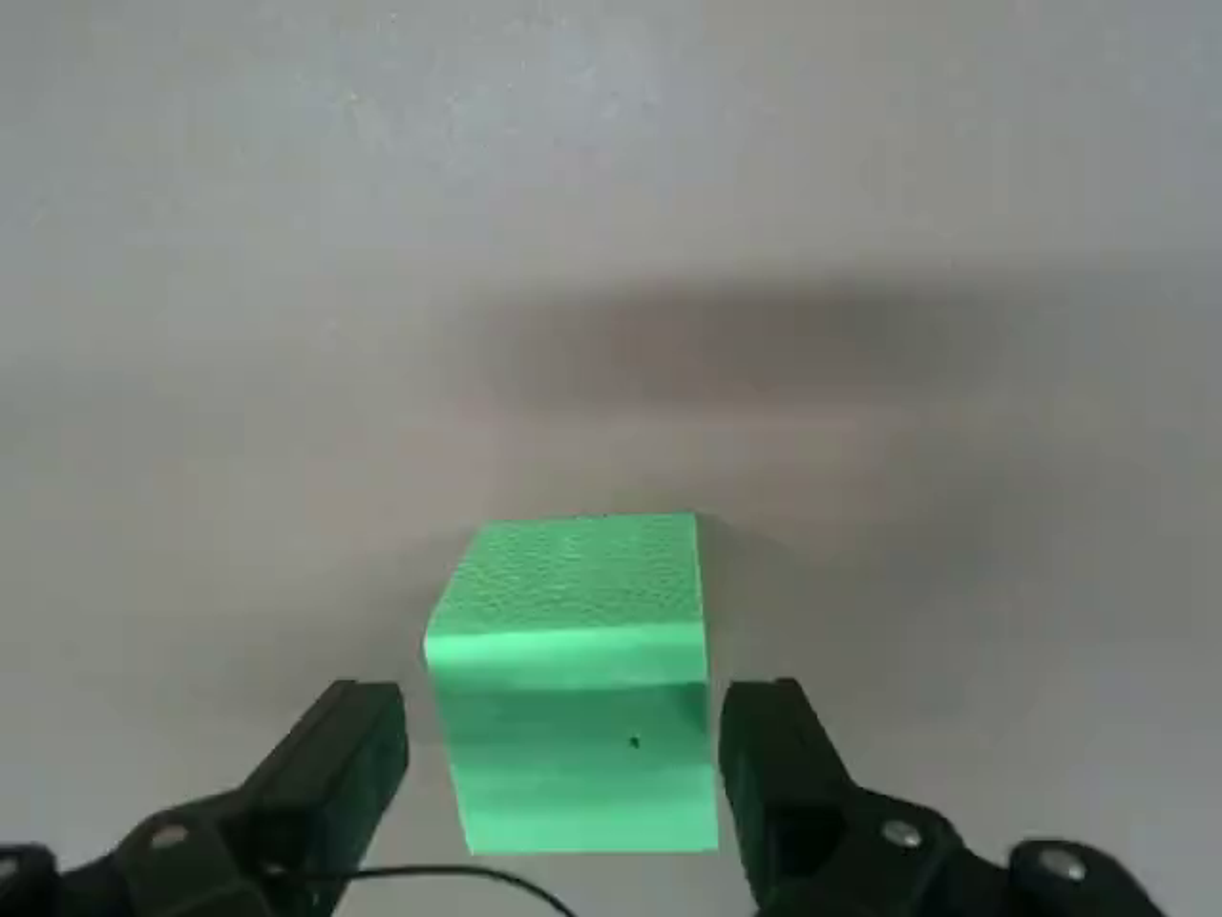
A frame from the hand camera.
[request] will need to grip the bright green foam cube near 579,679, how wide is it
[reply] 0.060 meters
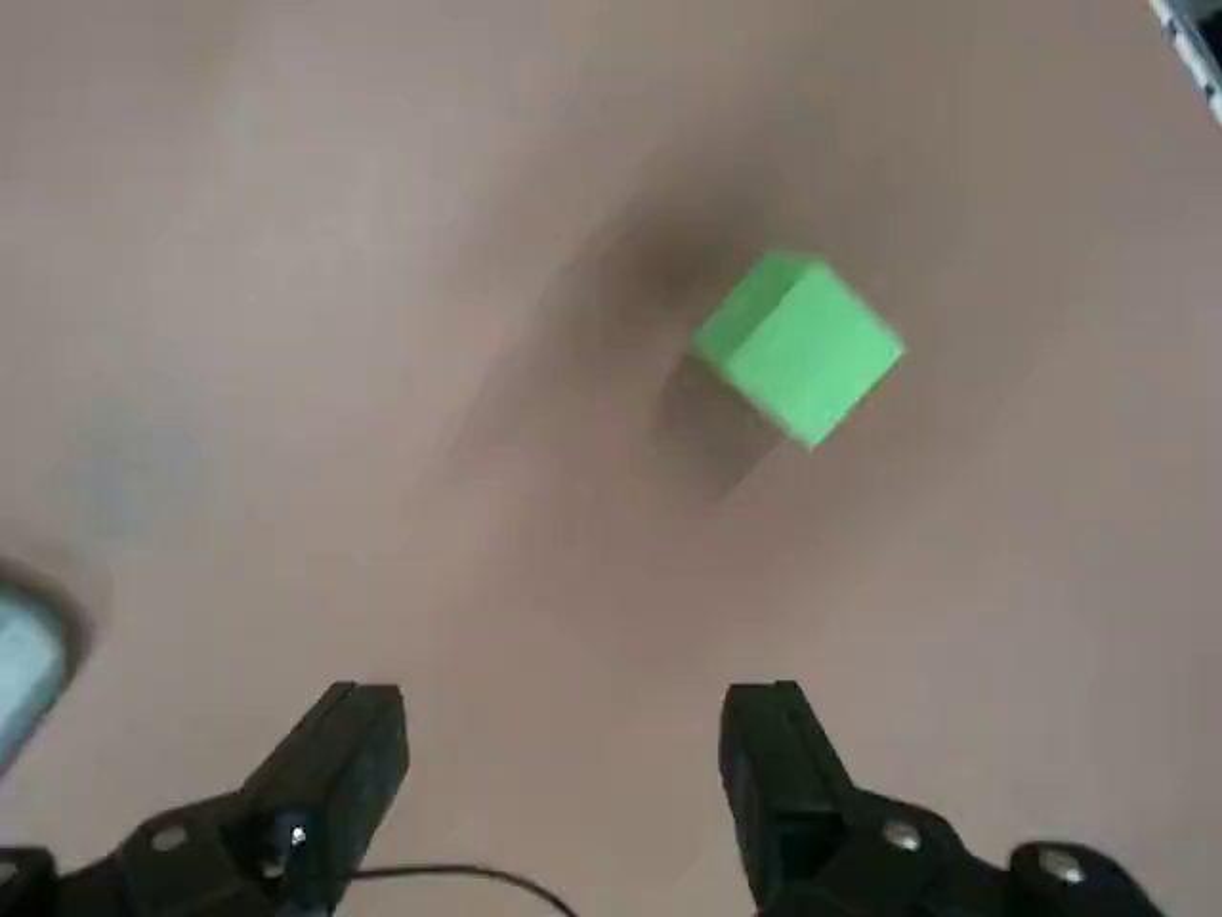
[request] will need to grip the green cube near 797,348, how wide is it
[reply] 0.078 meters
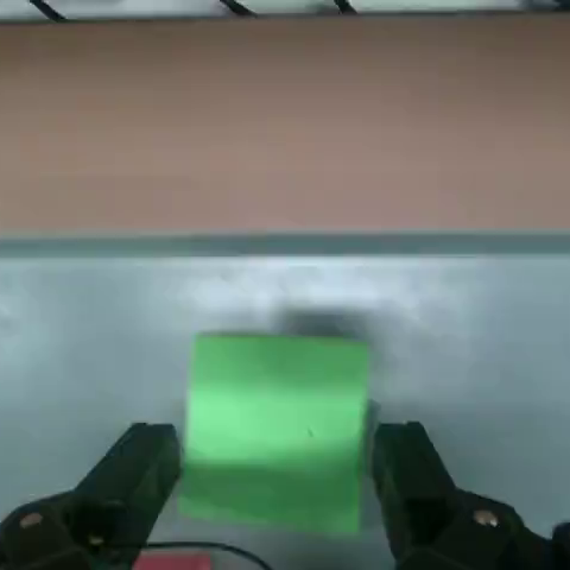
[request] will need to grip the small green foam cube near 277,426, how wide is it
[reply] 0.058 meters
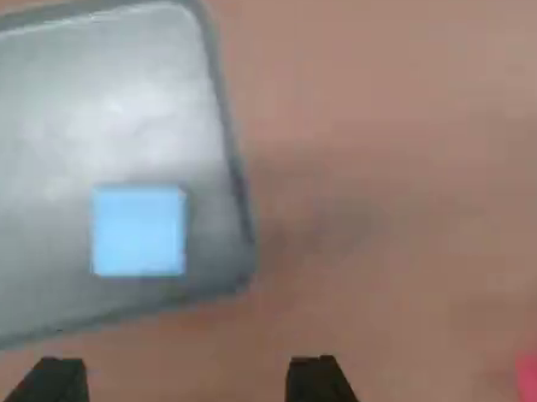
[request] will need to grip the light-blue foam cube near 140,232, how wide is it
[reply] 0.064 meters
